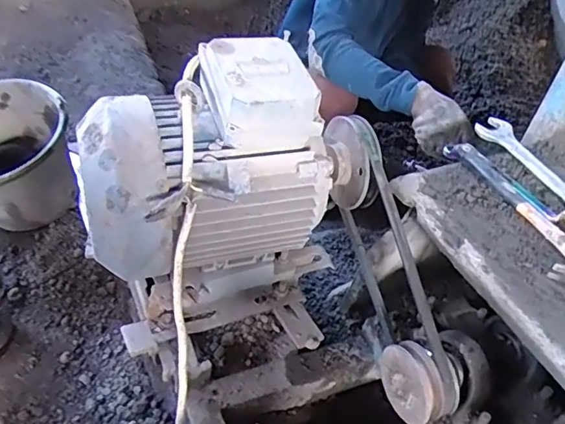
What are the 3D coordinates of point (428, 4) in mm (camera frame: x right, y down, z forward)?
(401, -569, 1401)

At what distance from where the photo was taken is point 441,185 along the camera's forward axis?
75.2 centimetres

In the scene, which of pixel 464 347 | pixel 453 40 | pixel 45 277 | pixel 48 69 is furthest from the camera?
pixel 453 40

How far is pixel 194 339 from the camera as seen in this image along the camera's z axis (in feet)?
2.52

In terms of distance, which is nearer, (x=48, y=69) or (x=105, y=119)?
(x=105, y=119)

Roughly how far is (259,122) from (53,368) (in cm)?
60.0

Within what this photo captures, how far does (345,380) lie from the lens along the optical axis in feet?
2.68

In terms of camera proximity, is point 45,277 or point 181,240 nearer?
point 181,240

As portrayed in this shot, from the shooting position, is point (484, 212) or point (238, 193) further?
point (484, 212)

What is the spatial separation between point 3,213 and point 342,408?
736 millimetres

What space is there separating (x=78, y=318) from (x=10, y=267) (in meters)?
0.21

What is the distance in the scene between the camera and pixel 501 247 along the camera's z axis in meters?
0.66

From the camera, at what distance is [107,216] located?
554mm

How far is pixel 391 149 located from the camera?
5.812 ft

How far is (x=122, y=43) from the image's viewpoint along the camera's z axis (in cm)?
161.4

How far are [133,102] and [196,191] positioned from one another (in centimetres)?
12.6

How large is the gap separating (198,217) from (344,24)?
2.427ft

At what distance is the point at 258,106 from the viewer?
1.838 feet

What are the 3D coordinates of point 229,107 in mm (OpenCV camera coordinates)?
(-58, -115, 563)

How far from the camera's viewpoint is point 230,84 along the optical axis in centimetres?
56.6

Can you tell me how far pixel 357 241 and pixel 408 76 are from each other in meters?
0.44

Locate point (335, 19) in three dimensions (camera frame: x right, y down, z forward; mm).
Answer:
(119, -430, 1137)

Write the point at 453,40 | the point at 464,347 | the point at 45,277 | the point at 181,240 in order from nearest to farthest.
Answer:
the point at 181,240, the point at 464,347, the point at 45,277, the point at 453,40
